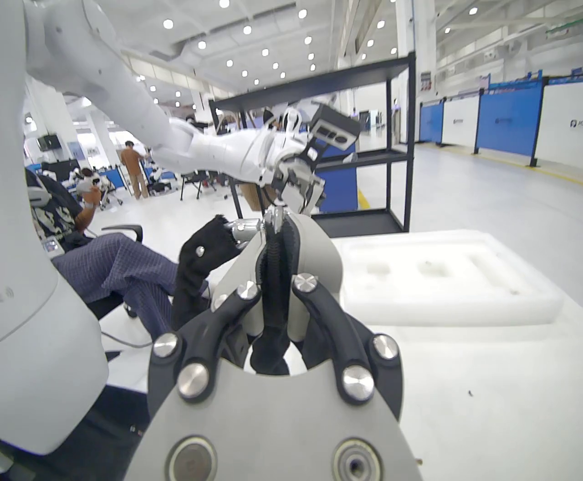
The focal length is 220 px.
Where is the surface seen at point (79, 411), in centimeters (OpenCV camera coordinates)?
(-29.3, 26.1, 29.0)

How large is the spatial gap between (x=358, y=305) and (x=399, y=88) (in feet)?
15.006

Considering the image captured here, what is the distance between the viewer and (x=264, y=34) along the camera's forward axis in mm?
4896

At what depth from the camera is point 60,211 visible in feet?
2.836

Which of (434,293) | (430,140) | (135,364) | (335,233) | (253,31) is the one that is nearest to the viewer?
(434,293)

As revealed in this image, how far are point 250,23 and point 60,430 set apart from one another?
666.8 centimetres

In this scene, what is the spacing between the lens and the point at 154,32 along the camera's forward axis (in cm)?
451.1

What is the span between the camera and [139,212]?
352.2 centimetres

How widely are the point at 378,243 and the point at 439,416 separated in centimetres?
30.7

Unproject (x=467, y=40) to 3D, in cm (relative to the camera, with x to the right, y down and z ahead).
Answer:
(399.8, -407.8, 404.6)

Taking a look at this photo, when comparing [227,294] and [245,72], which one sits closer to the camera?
[227,294]

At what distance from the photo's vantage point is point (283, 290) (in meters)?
0.109

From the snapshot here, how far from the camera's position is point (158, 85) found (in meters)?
5.301

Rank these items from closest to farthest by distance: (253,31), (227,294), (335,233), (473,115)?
(227,294) → (335,233) → (473,115) → (253,31)

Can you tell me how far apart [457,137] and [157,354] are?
5209 mm

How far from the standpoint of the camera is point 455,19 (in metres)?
3.982

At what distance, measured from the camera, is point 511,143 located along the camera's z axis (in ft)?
9.073

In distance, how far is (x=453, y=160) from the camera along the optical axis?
3521mm

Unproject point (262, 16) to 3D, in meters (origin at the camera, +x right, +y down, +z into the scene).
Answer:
(-0.385, -4.766, 4.518)

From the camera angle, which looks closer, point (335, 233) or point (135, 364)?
point (135, 364)

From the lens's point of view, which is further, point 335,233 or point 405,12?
point 405,12

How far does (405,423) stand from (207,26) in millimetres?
6766

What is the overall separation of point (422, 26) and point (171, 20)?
4.977 m
